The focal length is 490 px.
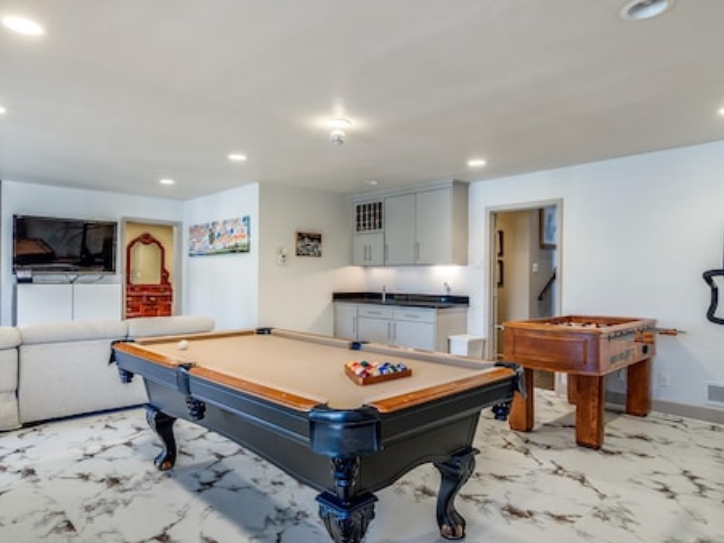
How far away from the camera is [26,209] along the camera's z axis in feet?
19.8

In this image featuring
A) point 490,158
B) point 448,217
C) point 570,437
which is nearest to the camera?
point 570,437

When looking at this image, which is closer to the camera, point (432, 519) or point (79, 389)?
point (432, 519)

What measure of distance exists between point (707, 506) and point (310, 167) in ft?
13.5

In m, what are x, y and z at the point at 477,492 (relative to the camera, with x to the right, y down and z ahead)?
(0.63, 1.22, 2.68)

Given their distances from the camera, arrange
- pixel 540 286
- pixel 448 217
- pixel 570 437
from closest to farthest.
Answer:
pixel 570 437 → pixel 448 217 → pixel 540 286

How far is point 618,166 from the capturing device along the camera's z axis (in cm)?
464

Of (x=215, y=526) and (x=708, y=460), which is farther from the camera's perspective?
(x=708, y=460)

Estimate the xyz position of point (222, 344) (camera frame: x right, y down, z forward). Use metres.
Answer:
(-0.94, 0.49, 3.27)

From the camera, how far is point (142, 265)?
8.89 metres

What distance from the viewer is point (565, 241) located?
5.00 m

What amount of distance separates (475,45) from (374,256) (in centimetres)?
423

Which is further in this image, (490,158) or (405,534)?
(490,158)

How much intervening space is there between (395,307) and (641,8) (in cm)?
416

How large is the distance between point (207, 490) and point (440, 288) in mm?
4070

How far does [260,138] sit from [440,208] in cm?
253

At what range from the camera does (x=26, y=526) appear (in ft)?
7.40

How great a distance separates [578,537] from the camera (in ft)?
7.38

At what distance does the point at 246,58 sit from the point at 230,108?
798mm

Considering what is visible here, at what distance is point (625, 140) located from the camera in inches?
159

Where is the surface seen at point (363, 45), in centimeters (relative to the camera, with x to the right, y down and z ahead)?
(1, -107, 235)

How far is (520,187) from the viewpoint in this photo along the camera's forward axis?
5.38 metres

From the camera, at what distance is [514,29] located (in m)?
2.21
